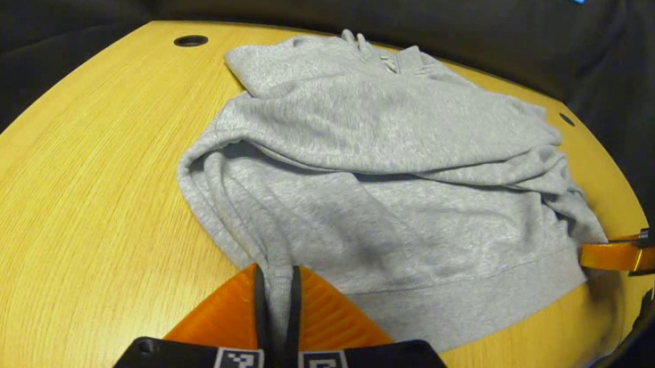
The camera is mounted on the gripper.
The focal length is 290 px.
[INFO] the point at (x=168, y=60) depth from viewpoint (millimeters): 297
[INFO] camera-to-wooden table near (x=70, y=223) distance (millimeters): 129
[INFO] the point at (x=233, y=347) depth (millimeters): 74
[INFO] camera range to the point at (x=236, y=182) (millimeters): 167
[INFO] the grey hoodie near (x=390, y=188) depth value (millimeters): 196
